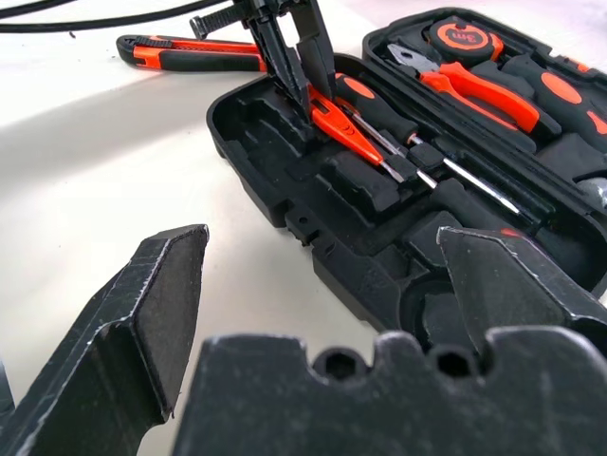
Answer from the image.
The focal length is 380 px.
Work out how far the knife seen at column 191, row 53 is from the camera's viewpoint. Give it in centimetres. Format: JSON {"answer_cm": 32.4}
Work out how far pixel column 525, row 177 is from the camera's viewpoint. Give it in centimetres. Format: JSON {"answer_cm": 23.0}
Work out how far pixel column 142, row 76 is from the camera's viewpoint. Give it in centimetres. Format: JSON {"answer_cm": 32.6}
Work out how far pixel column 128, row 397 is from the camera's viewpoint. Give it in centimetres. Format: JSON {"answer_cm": 6.2}
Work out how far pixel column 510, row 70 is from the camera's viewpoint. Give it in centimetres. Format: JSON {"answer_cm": 30.2}
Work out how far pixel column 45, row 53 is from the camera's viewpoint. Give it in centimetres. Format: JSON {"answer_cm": 33.5}
